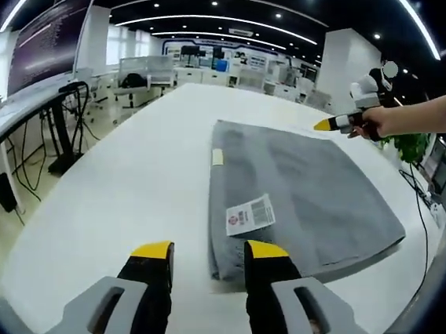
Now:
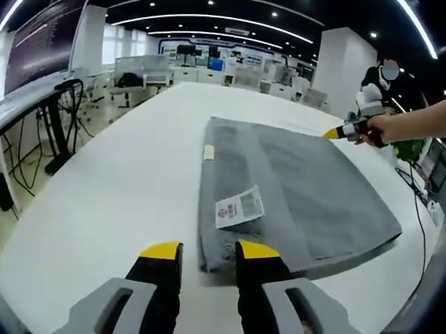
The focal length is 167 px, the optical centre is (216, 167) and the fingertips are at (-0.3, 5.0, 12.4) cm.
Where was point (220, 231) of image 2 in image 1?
[231, 239]
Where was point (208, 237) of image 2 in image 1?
[219, 244]
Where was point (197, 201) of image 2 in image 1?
[207, 207]
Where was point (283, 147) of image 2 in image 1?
[289, 151]
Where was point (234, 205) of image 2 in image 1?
[245, 213]
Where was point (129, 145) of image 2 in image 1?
[136, 149]
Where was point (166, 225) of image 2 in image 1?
[175, 230]
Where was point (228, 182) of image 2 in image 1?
[236, 187]
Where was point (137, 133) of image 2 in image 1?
[143, 136]
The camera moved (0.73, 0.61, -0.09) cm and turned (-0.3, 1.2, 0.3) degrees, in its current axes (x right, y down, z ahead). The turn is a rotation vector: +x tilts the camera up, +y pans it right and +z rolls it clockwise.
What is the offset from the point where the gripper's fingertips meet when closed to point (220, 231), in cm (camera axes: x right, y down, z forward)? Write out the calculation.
Match in image 1: (231, 239)
Lens distortion: small
With the camera's turn undone = (231, 239) rotated by (0.3, -1.2, -0.3) degrees = (228, 238)
Parallax in x = 228 - 220 = 8 px, too small to triangulate
Estimated depth ≈ 15.0 cm
Right of the camera ≈ 0.3 cm
Down from the camera ≈ 6.1 cm
Offset = (right, down, depth) - fingertips = (0.3, 6.1, 15.0) - (-0.3, 5.0, 12.4) = (0.6, 1.1, 2.6) cm
Between the fingers? no
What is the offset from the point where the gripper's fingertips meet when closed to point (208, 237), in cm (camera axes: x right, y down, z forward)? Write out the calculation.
Match in image 1: (219, 244)
Lens distortion: small
With the camera's turn undone = (219, 244) rotated by (0.3, -1.2, -0.3) degrees = (216, 243)
Parallax in x = 216 - 208 = 8 px, too small to triangulate
Estimated depth ≈ 14.2 cm
Right of the camera ≈ -0.7 cm
Down from the camera ≈ 6.3 cm
Offset = (right, down, depth) - fingertips = (-0.7, 6.3, 14.2) - (-0.3, 5.0, 12.4) = (-0.4, 1.3, 1.8) cm
Between the fingers? no
